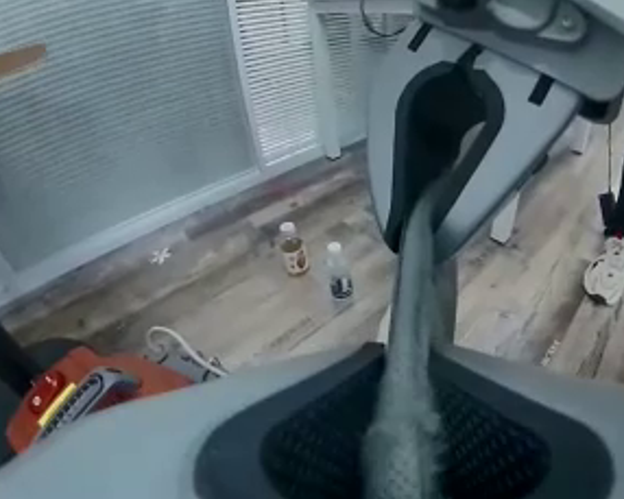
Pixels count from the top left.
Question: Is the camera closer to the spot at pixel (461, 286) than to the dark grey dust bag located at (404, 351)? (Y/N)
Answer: N

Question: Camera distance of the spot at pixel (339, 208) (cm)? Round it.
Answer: about 127 centimeters

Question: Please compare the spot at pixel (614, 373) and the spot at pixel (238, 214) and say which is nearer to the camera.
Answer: the spot at pixel (614, 373)

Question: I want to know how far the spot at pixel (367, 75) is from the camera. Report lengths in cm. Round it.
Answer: about 145 centimeters

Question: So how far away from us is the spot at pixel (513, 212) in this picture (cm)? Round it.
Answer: about 90 centimeters

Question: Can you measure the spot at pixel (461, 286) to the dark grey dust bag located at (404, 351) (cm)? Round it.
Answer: about 87 centimeters

